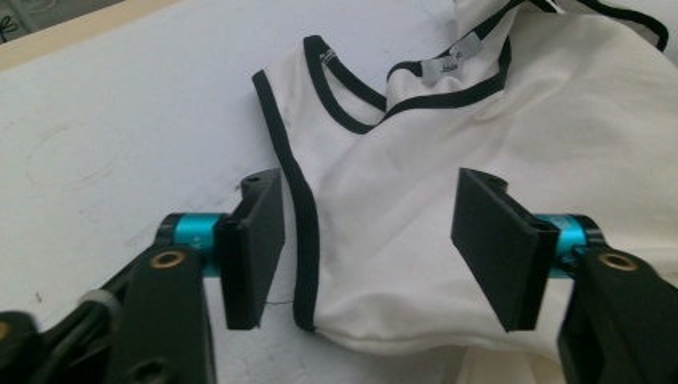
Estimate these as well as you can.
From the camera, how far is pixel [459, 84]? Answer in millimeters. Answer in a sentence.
It's roughly 220 mm from the lens.
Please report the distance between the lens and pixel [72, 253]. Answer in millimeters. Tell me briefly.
159 mm.
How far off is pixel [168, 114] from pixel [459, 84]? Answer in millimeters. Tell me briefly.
Around 186 mm, point to point.
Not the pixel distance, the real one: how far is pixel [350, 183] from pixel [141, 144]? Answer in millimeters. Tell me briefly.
About 126 mm.
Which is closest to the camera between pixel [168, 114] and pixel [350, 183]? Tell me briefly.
Pixel [350, 183], it seems.
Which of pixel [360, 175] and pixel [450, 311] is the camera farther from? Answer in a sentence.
It's pixel [360, 175].
